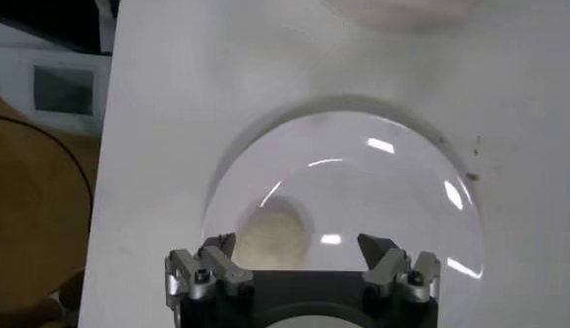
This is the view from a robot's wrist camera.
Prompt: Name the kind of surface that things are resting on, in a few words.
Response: A pale, whitish tabletop

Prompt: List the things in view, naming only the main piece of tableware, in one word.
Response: Plate

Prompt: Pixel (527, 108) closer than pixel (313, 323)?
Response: no

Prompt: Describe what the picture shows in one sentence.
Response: A black and grey gripper reaches over a shiny white plate with a pale, roundish object on it, set on a light-coloured table.

